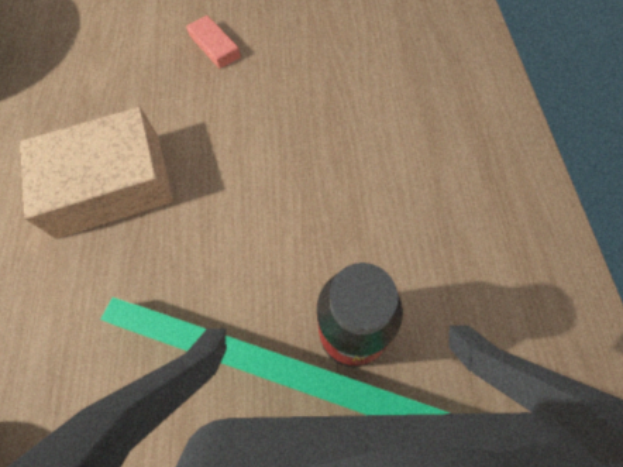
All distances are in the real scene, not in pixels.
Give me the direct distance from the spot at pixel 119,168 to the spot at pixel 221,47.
0.149 m
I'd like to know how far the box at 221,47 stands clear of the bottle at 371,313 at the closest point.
0.230 m
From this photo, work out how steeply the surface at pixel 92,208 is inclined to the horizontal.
90 deg
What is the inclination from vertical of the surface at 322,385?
90 deg
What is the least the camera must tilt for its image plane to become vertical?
66 deg
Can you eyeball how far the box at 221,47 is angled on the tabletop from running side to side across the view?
53 deg
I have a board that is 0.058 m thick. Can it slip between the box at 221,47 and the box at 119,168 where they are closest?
yep
